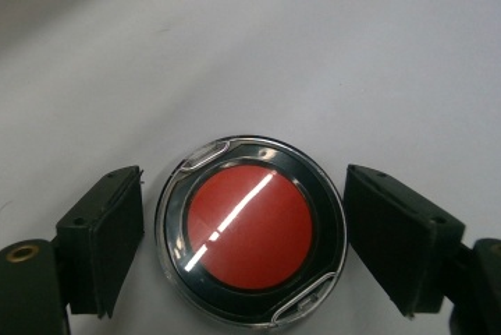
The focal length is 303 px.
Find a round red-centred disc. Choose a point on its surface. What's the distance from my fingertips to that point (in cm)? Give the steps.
Where the fingertips would meet: at (237, 188), depth ≈ 11.4 cm
Round red-centred disc: at (251, 231), depth ≈ 9.6 cm
Ahead = object depth - fingertip depth = 9.6 - 11.4 = -1.8 cm
Right of the fingertips ≈ 0.3 cm
Down from the fingertips ≈ 1.3 cm
Straight-line distance = sqrt(ahead^2 + right^2 + down^2) = sqrt((-1.8)^2 + 0.3^2 + 1.3^2) = 2.2 cm
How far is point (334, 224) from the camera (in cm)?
9.1
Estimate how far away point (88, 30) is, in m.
0.14
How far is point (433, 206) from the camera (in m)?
0.07
